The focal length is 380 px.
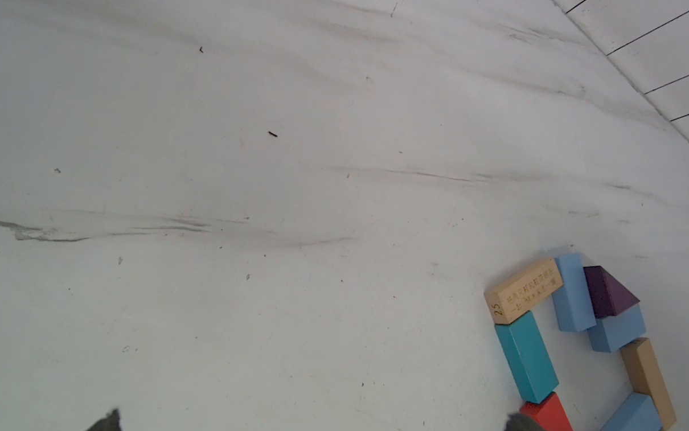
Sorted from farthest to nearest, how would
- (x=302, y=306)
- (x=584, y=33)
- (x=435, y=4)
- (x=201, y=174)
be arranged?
(x=584, y=33) → (x=435, y=4) → (x=302, y=306) → (x=201, y=174)

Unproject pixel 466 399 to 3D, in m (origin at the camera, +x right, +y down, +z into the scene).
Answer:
(0.089, 0.129, 0.303)

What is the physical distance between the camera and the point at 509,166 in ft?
1.222

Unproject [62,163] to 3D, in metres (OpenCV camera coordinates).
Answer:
(-0.153, -0.026, 0.189)

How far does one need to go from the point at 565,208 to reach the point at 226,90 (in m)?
0.338

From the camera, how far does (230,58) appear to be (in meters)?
0.249

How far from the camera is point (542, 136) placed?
0.406m

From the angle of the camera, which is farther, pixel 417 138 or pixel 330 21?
pixel 417 138

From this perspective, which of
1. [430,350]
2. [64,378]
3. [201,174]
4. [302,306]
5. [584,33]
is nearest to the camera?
[64,378]

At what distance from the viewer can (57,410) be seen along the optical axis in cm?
17.3

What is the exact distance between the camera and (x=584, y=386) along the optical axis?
372 mm

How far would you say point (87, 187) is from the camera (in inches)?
7.63

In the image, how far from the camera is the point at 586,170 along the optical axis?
433 mm

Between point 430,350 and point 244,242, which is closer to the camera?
point 244,242

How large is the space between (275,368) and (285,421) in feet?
0.096

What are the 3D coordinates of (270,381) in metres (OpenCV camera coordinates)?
(-0.046, 0.094, 0.230)

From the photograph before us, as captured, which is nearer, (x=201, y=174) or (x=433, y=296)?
(x=201, y=174)

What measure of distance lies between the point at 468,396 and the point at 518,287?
0.090 meters

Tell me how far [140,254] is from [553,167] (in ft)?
1.249

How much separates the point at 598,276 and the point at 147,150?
37.3 centimetres

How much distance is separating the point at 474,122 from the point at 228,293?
25.9cm

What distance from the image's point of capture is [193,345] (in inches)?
8.27

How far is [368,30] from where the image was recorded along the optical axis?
1.032 ft
